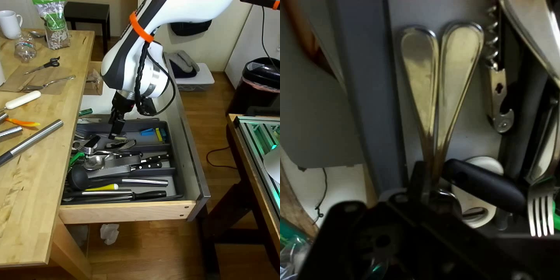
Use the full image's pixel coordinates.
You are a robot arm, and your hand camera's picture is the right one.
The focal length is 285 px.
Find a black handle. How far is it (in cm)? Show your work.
Location: (486, 186)
Opposite edges: (443, 167), (525, 202)
Span in the image = √((525 − 443)² + (202 − 167)²) = 89 px
True span ≈ 7.9 cm
Distance = focal length × true span / span in the image = 285 × 7.9 / 89 = 25.3 cm
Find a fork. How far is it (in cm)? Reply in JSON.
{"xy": [540, 216], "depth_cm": 25.5}
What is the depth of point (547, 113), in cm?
21.7
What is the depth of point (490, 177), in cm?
23.4
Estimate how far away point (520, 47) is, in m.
0.18
